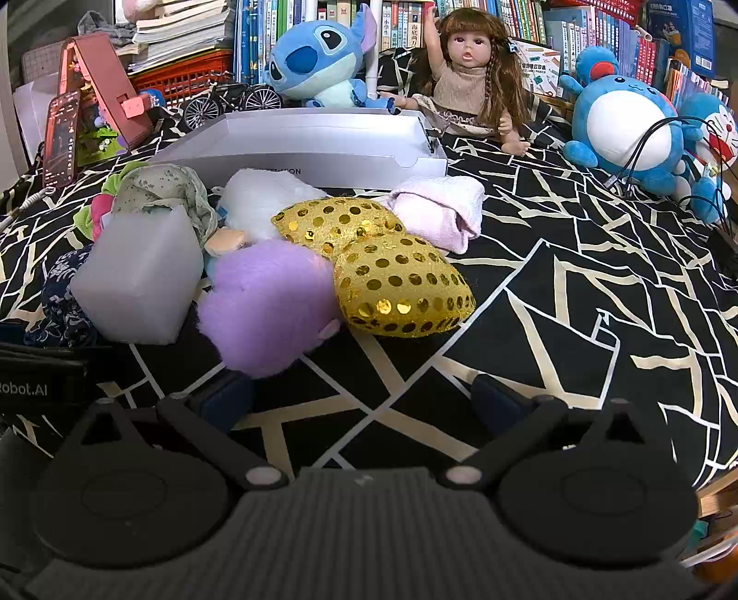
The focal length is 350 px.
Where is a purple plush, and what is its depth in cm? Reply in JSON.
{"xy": [270, 307], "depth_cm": 14.8}
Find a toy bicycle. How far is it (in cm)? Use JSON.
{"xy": [224, 96], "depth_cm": 48.9}
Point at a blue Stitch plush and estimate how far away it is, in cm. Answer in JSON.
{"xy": [313, 65], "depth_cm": 39.8}
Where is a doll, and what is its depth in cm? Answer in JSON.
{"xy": [473, 61], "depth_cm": 40.0}
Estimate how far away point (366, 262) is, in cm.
14.9
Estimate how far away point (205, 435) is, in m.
0.068
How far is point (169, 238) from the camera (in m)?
0.152
